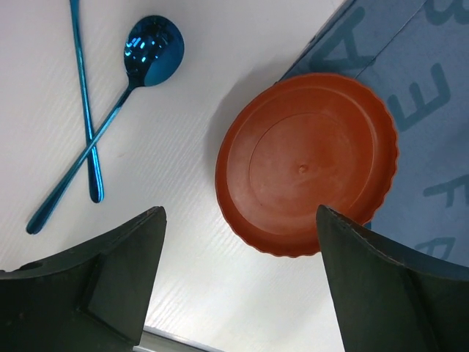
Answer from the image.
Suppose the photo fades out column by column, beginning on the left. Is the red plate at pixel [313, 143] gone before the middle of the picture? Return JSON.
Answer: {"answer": "no"}
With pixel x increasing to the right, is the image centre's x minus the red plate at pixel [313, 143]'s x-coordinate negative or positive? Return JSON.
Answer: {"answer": "negative"}
